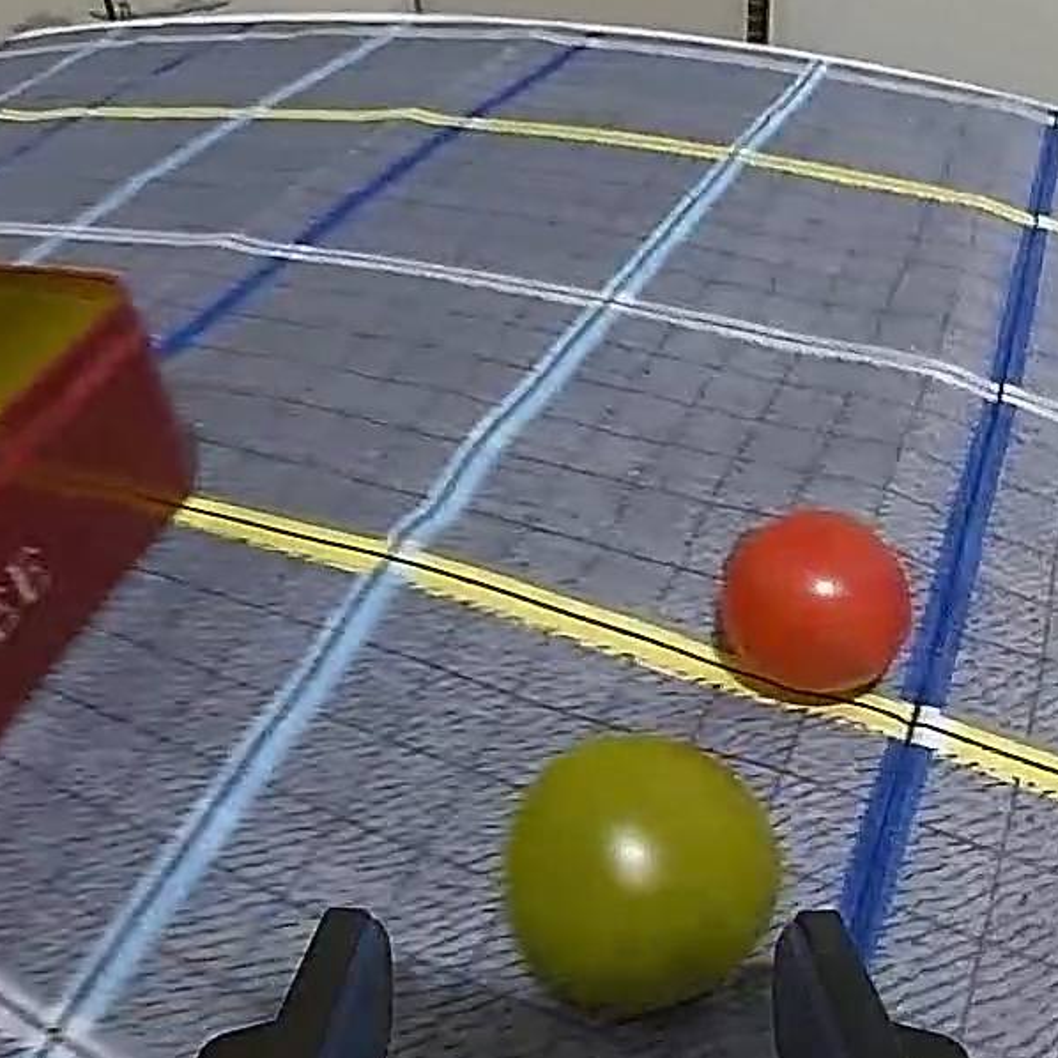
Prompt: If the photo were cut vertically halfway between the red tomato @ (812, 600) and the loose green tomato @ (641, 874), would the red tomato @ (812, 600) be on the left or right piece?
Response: right

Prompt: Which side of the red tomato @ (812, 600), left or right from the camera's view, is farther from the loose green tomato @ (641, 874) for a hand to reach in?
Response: right

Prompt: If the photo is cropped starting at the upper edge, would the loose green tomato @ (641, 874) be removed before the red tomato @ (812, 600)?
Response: no

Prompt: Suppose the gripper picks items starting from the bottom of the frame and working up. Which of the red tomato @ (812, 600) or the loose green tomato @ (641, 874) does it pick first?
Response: the loose green tomato

